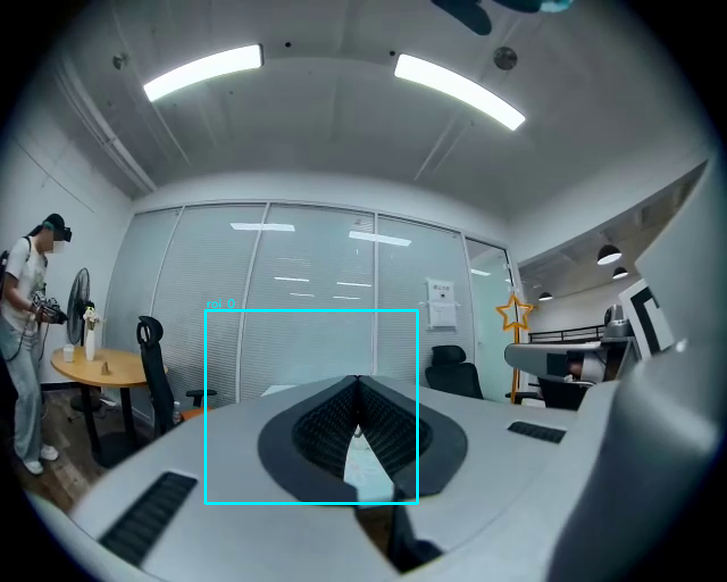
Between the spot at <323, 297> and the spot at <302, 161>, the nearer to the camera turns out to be the spot at <323, 297>.
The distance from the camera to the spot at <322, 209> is 1.61 meters.
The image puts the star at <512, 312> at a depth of 1.94 meters.
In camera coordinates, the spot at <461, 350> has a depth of 1.43 meters.
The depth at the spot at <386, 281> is 1.57 meters.
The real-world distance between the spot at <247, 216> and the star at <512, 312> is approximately 3.44 meters.
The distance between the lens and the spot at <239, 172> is 1.52 meters.
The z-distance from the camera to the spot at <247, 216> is 1.44 meters.
